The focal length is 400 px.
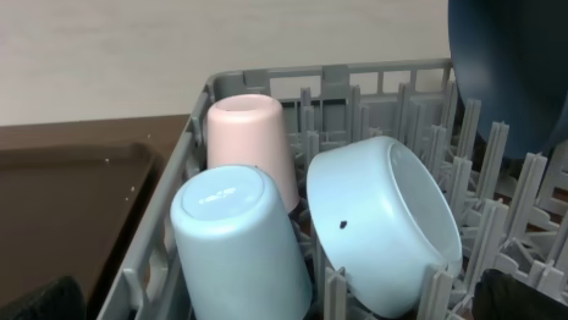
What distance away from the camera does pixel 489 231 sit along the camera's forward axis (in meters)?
0.252

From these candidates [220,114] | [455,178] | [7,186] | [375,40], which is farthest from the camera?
[375,40]

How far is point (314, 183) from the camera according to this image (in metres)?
0.241

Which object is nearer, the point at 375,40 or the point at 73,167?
the point at 73,167

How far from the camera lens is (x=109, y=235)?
0.373m

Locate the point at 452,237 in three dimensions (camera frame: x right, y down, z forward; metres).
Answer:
(0.105, 0.048, 0.250)

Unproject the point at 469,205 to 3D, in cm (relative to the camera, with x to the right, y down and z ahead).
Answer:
(16.9, 4.2, 36.6)

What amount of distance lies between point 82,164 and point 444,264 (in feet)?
1.460

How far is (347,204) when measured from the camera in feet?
0.734

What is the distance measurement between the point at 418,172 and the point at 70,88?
21.28 inches

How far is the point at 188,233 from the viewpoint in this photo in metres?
0.187

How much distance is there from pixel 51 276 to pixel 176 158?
0.158 meters

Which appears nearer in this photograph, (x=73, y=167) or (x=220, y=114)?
(x=220, y=114)

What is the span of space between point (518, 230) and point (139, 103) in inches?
20.49

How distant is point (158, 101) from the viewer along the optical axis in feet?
1.988

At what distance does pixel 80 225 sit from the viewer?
389mm

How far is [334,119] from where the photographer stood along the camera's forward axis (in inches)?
19.57

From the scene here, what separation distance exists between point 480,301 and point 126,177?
43.6 centimetres

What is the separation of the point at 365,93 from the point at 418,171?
0.254 meters

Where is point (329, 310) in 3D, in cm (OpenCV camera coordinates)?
(2.4, 8.0, 21.0)

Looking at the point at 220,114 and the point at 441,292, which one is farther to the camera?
the point at 220,114

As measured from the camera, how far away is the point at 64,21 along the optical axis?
0.544 metres

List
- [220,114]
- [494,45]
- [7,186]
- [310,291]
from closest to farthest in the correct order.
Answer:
[310,291] < [220,114] < [494,45] < [7,186]
